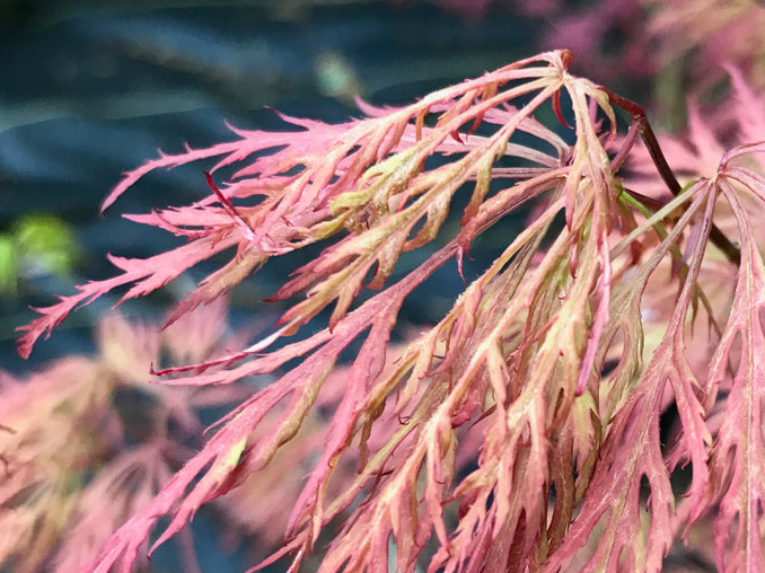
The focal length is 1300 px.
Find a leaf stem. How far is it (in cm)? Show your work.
Pixel: (667, 169)
Opposite edges: (608, 88), (737, 264)
Size in pixels = sqrt((737 - 608)**2 + (264 - 88)**2) = 218 px
True size ~ 2.2 cm
Distance = focal length * true size / size in pixels = 1300 * 2.2 / 218 = 13.1 cm
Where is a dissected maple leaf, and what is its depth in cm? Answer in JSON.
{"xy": [535, 397], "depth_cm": 10.9}
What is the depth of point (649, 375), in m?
0.115
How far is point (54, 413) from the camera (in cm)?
19.6
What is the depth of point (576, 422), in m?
0.112
